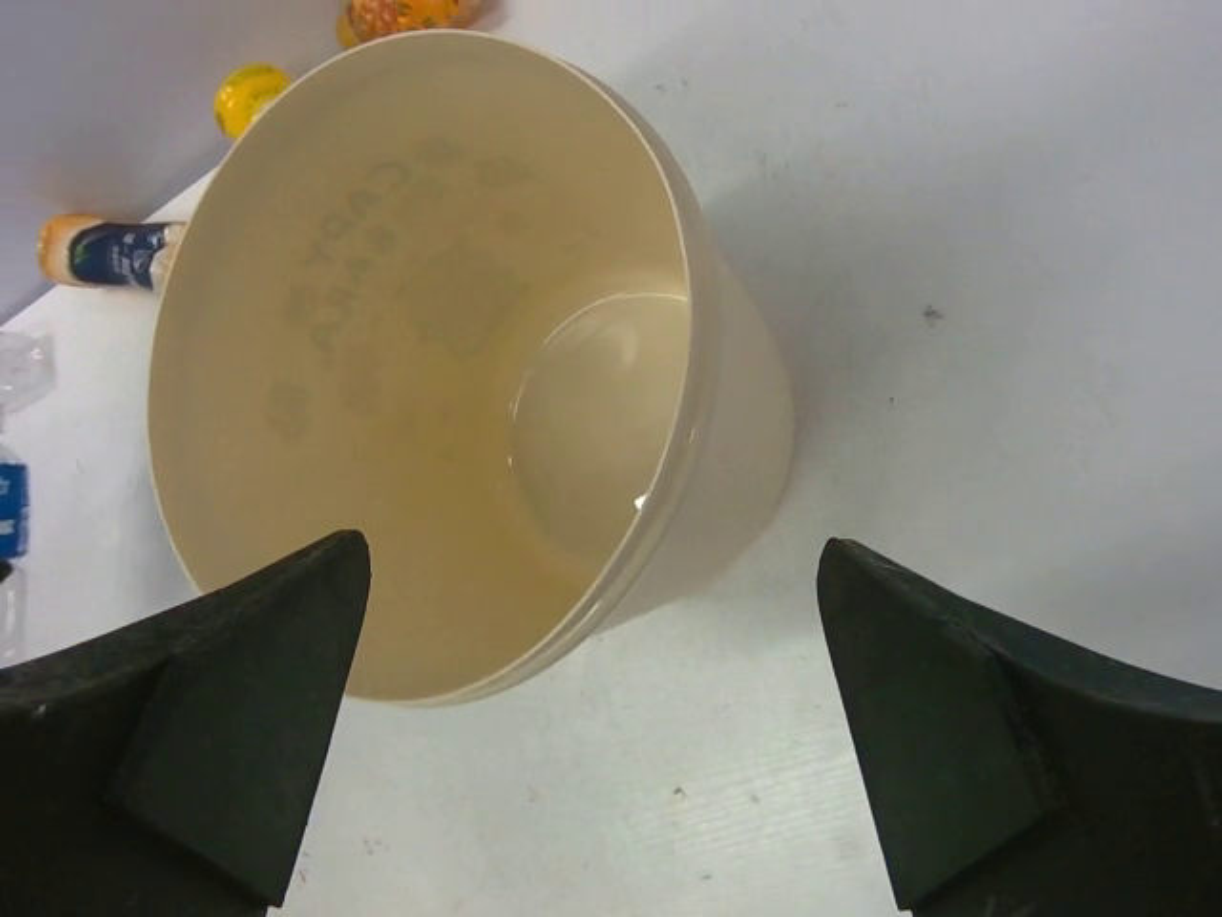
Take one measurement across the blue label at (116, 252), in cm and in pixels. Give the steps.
Real size: about 5.1 cm
Opposite edges: (113, 286), (119, 225)
Apparent size = sqrt((119 - 113)^2 + (286 - 225)^2) = 61 px
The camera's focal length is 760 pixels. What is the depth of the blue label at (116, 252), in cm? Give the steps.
Depth = focal length * real size / apparent size = 760 * 5.1 / 61 = 63.5 cm
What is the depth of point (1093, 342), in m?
0.374
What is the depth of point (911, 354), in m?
0.410
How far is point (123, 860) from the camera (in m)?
0.074
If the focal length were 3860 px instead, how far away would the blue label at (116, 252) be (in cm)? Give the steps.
Depth = focal length * real size / apparent size = 3860 * 5.1 / 61 = 322.7 cm
